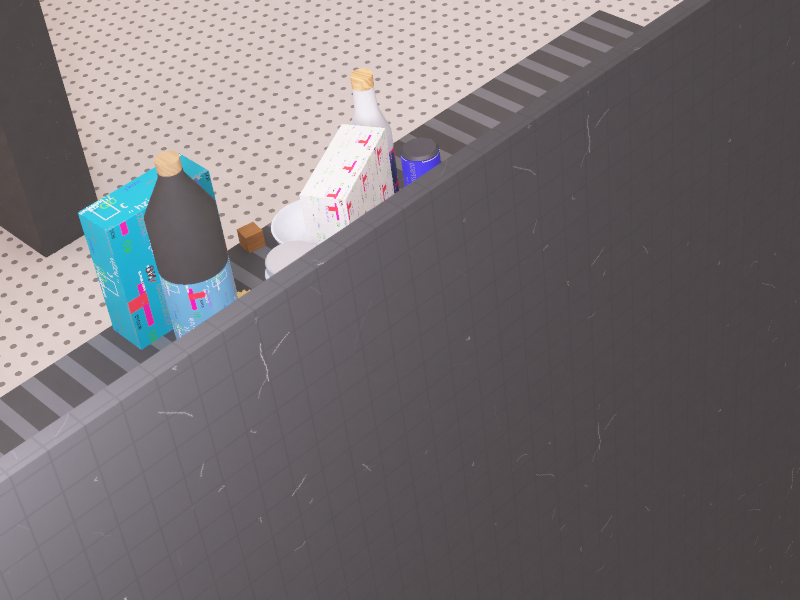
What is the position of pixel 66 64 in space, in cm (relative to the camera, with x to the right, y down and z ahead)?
(-92.7, -65.4, 424.5)

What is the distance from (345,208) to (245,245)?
30.6 centimetres

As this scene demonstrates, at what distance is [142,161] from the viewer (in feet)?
12.586

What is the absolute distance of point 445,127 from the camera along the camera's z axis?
232.1 cm

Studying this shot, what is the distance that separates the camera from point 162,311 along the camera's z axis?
6.559 feet

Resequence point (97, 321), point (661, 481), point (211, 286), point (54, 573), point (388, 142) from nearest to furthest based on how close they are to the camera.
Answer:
point (54, 573) < point (661, 481) < point (211, 286) < point (388, 142) < point (97, 321)

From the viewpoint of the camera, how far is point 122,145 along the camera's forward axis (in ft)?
12.802

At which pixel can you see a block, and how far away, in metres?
[251,237], 2.123 metres

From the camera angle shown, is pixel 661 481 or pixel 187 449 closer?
pixel 187 449

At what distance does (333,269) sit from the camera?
1.161 meters

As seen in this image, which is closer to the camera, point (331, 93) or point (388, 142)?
point (388, 142)

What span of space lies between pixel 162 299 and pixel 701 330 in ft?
2.381

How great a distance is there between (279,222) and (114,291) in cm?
28.3

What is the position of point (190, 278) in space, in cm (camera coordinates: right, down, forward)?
(-25.2, -2.6, 184.1)

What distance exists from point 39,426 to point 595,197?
2.824ft

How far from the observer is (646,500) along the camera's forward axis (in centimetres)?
171.1

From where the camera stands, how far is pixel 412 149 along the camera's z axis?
2050 mm

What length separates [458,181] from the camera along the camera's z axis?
4.022 feet
